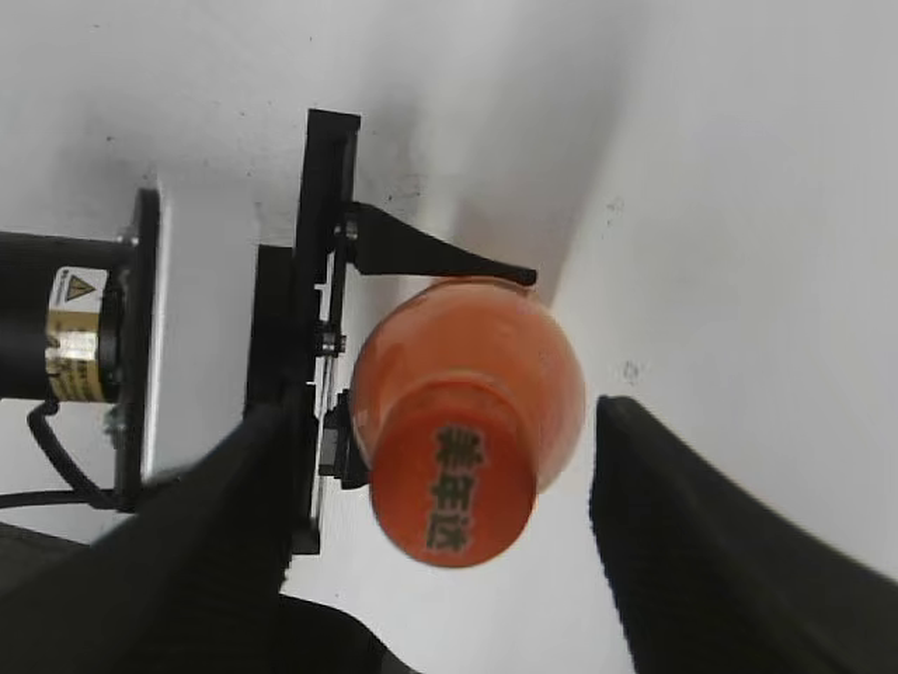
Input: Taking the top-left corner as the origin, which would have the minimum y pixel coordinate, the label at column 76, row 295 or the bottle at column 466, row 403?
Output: the label
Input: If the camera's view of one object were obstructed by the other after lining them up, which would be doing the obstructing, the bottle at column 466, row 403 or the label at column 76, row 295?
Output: the bottle
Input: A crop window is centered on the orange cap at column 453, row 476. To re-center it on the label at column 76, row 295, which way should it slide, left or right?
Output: left
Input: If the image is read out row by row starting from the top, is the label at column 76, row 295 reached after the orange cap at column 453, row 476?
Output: no
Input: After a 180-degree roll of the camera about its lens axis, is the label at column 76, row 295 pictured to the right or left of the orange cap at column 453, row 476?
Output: right
